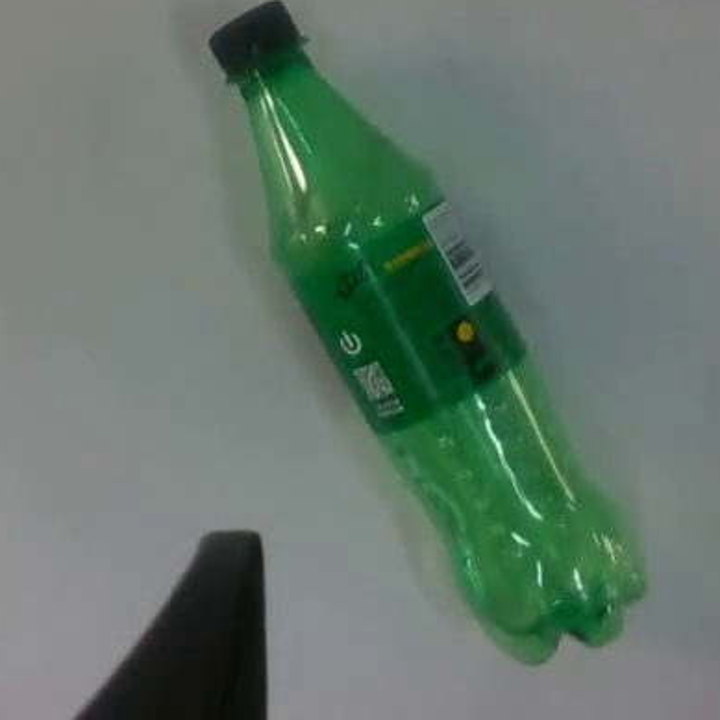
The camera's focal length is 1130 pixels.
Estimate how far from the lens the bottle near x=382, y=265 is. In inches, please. 14
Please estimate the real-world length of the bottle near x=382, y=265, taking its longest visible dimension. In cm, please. 25
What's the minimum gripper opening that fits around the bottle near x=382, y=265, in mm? 57
